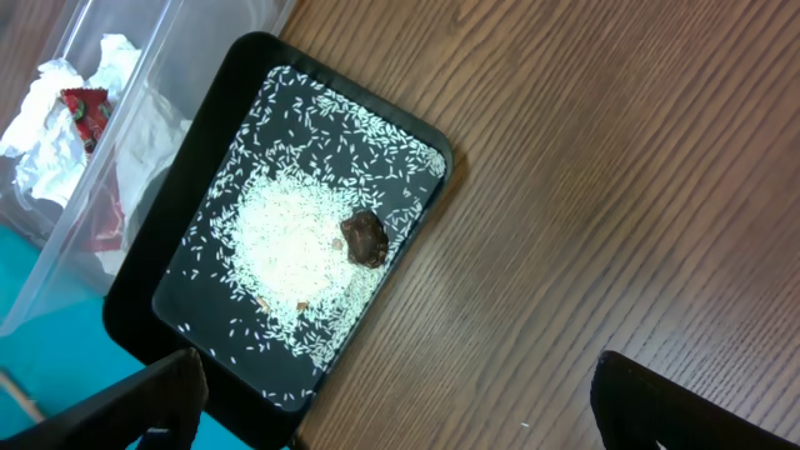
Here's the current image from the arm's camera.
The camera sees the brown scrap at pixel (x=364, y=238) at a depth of 30 cm.
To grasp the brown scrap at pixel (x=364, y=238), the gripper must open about 3 cm.
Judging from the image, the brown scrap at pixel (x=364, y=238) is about 5 cm long.
